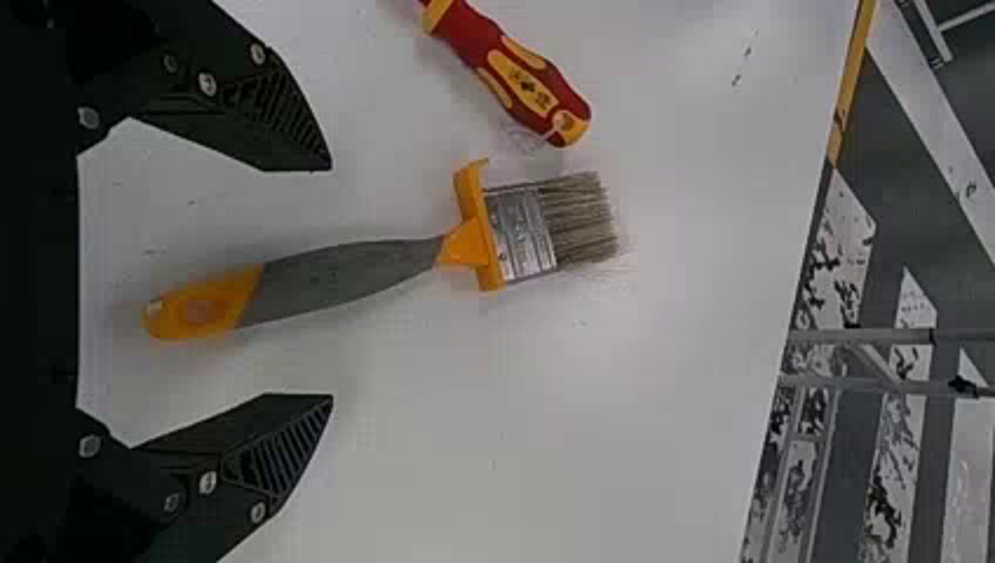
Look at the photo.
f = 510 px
To make the brush handle at (x=315, y=280)'s bounding box enclose the red-and-yellow handle at (x=524, y=78) as well, do you extend it on the right or left side?

right

When the brush handle at (x=315, y=280) and the red-and-yellow handle at (x=524, y=78) are slid together sideways, which edge of the red-and-yellow handle at (x=524, y=78) makes contact, left or right?

left

